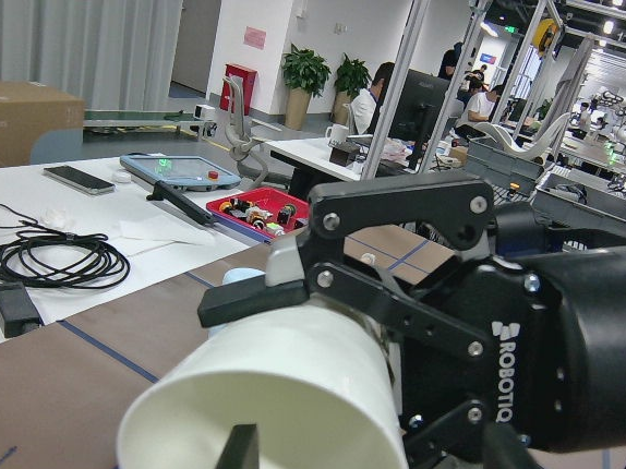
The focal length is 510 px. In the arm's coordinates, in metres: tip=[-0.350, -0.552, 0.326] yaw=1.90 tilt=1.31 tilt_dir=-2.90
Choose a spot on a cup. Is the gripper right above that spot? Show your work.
Cup: pixel (298, 371)
Going straight down, the gripper lands at: (377, 445)
Error right in the image ~ -0.032 m
Error up in the image ~ -0.016 m (measured parallel to the ground, though from here the point appears above the landing spot)
Image right, in the arm's axes = (cos(yaw), sin(yaw)) = (cos(1.90), sin(1.90)) = (-0.323, 0.946)
Image up, in the arm's axes = (-sin(yaw), cos(yaw)) = (-0.946, -0.323)
Move = error right * image right + error up * image up = -0.032 * (-0.323, 0.946) + (-0.016) * (-0.946, -0.323) = (0.025, -0.025) m
Target = tip + move = (-0.350, -0.552) + (0.025, -0.025) = (-0.325, -0.577) m
Distance to move = sqrt(0.025**2 + (-0.025)**2) = 0.035 m
Lined up (within 0.02 m)? 0.035 >= 0.02, so no
